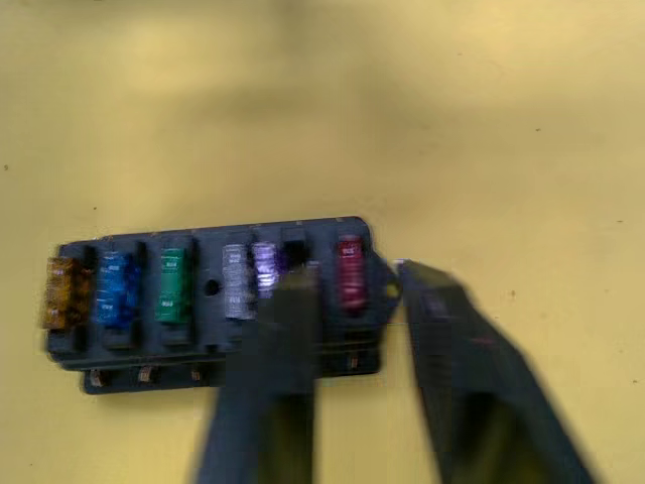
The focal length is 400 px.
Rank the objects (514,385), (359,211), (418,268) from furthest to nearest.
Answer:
(359,211) > (418,268) > (514,385)

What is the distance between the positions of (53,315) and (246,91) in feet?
0.344

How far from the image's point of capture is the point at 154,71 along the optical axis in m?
0.161

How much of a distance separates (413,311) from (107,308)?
0.257 ft

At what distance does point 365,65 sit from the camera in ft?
0.536

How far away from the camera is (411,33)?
16.8cm

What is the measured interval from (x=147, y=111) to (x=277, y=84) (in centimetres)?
5.3

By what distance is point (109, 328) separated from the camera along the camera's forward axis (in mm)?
104

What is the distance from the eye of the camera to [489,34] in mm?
169

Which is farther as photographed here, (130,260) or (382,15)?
(382,15)

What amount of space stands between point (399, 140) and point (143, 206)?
0.323ft

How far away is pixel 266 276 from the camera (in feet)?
0.348

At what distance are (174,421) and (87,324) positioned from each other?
40 mm

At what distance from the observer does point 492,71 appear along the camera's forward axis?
6.41 inches

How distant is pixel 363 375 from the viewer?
111 millimetres

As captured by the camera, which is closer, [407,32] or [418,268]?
[418,268]

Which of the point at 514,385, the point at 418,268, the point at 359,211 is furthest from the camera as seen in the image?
the point at 359,211

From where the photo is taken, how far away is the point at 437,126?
0.154 meters

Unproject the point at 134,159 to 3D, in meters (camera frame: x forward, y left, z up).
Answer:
(0.149, 0.070, 0.029)

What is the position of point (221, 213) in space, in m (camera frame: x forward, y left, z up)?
(0.143, 0.036, 0.009)

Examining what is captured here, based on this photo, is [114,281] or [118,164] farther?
[118,164]

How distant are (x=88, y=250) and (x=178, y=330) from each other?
0.036 metres

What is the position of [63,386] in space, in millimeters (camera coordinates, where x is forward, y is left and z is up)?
(124, 81, -47)
